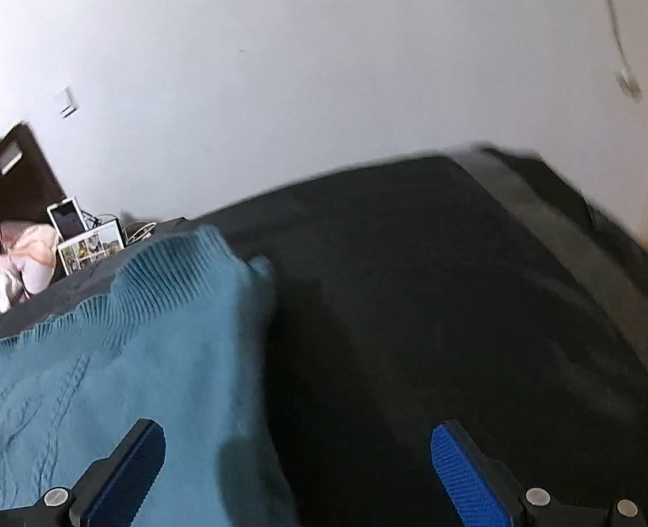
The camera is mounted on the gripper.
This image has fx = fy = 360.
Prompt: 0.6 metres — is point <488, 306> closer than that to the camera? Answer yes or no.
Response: yes

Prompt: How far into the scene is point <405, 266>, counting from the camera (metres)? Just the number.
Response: 0.299

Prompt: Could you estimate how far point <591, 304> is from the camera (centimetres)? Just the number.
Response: 21.0

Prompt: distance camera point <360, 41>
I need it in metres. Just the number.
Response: 0.796

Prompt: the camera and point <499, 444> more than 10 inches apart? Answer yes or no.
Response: no

